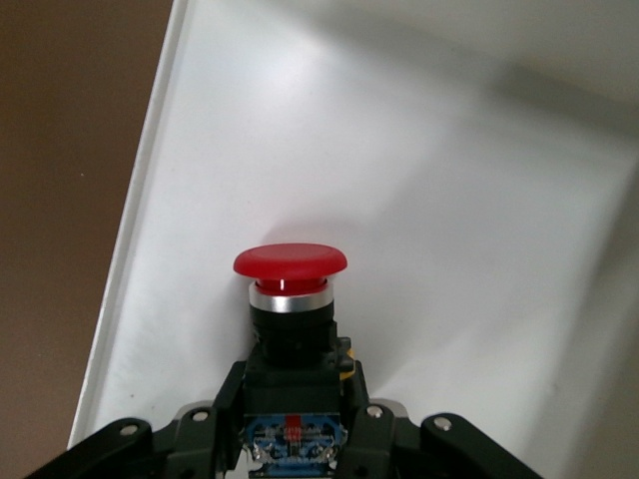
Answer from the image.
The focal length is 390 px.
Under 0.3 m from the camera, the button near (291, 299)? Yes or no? Yes.
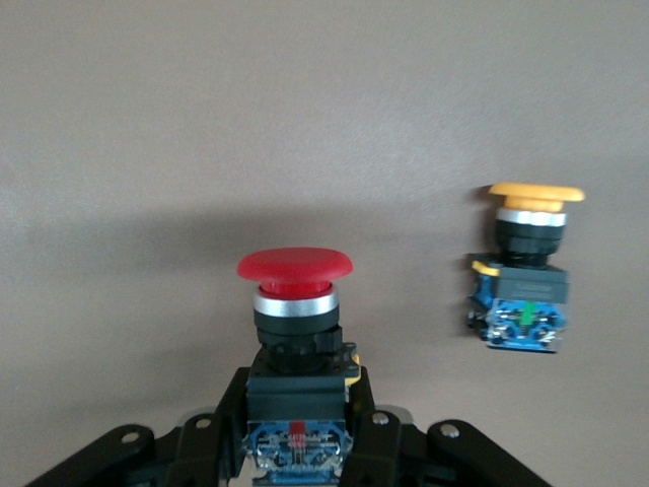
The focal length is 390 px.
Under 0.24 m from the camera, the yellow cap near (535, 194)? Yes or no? Yes.
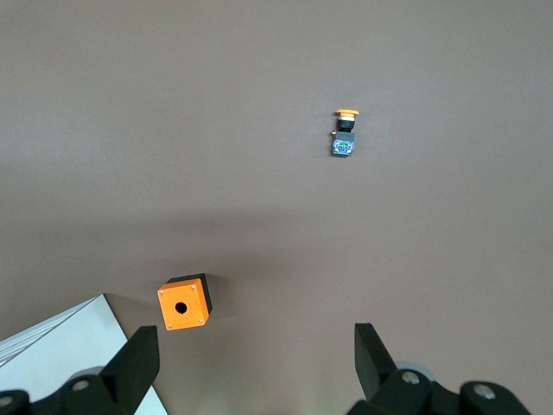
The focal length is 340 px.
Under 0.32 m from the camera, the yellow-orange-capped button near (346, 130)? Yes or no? No.
